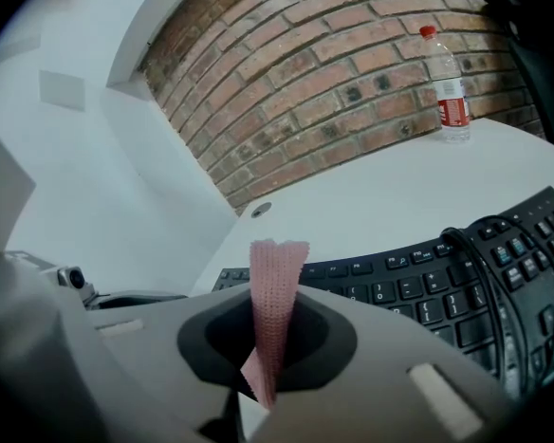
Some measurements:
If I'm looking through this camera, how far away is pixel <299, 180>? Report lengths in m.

The camera is 0.409 metres from pixel <299, 180>.

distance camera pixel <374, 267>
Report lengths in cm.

The depth is 10.1 centimetres.

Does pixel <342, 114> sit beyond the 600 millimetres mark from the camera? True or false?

False.

